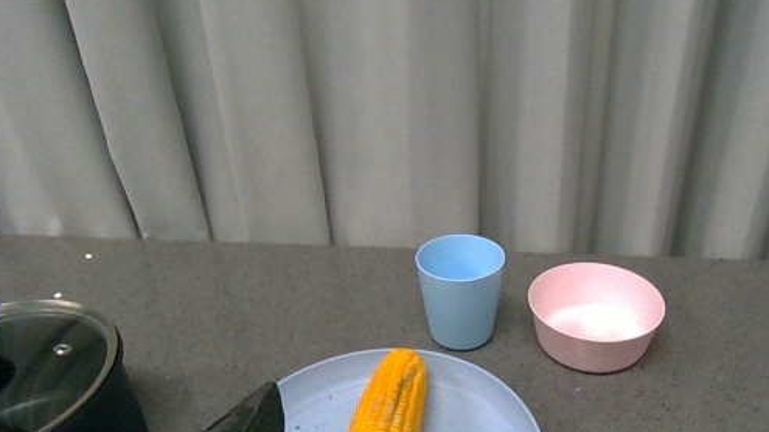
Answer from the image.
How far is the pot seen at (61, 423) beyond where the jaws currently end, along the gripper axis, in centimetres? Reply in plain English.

Ignoring sideways offset, the pot seen at (61, 423) is ahead of the fingertips along the approach axis by 18.9 centimetres.

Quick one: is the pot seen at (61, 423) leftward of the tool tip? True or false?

true

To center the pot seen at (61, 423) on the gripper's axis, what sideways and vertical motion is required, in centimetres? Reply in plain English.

To line the gripper up with the pot seen at (61, 423) in its own frame, it should move 25.4 centimetres left and 19.7 centimetres down.

